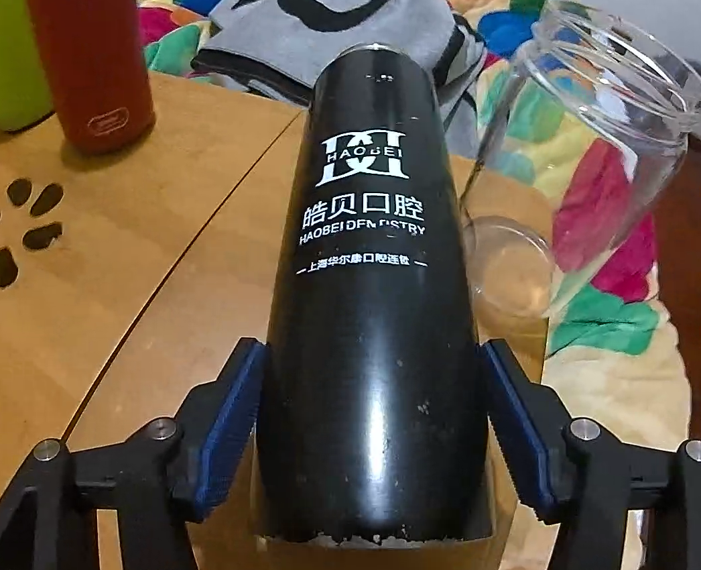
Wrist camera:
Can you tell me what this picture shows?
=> A gripper's two jaws are on either side of a worn black flask with white lettering, on a wooden table with a clear glass jar, other containers and colourful fabric around it.
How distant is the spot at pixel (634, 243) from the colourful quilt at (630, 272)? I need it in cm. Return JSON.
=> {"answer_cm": 2.9}
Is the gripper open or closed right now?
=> It's open, with its jaws spread apart on either side of something.
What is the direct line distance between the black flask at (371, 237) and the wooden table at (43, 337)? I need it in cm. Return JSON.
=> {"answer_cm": 14.2}
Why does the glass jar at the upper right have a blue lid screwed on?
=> It doesn't have a lid on; the top of the jar is open.
